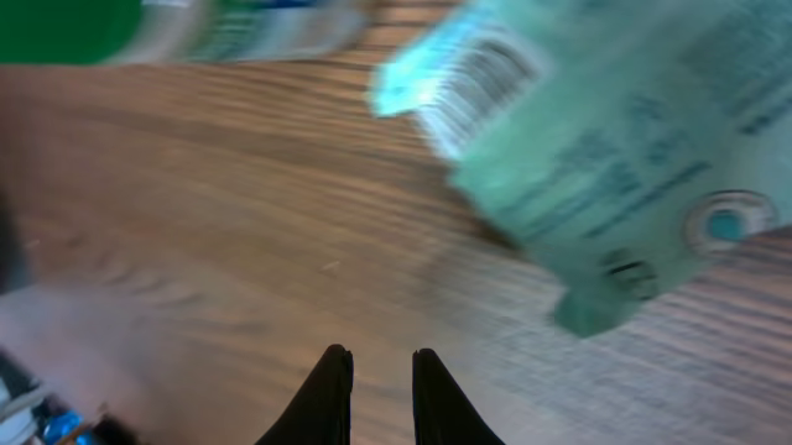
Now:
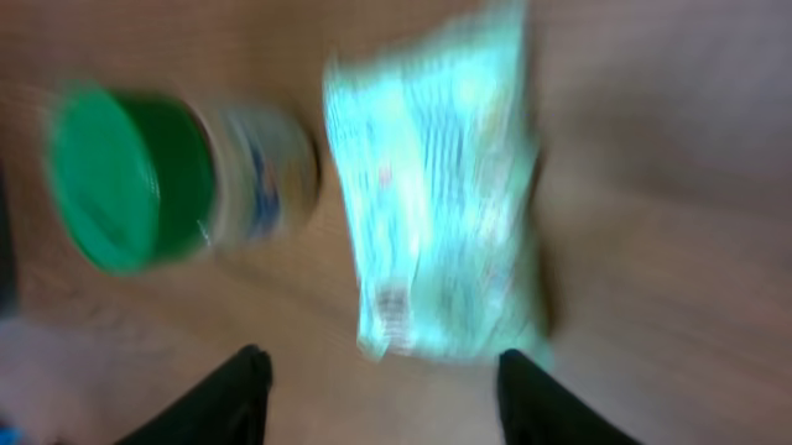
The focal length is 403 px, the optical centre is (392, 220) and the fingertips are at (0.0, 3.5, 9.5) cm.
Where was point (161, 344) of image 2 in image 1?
[188, 289]
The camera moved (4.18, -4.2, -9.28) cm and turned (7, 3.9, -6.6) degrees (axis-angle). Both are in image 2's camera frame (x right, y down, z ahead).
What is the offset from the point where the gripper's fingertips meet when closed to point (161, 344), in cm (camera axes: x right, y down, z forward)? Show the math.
Same point in image 1: (188, 289)
Lens distortion: small
Corrected for the turn = (188, 289) rotated by (-7, -3.9, 6.6) degrees = (136, 317)
Parallax in y = 317 - 344 = -27 px
Pixels from centre = 317 - 220 = 97 px
Depth = (focal length · move down - pixels from centre · move ahead) / parallax = (403 · (-4.2) - 97 · (-9.28)) / (-27) = (-1692.6 - (-900.16)) / (-27) = -792.44 / (-27) = 29.3 cm
Right of the camera ≈ -17.0 cm
Down from the camera ≈ 9.1 cm
Offset = (right, down, depth) - fingertips = (-17.0, 9.1, 29.3) - (0.0, 3.5, 9.5) = (-17.0, 5.6, 19.8) cm
Between the fingers? no
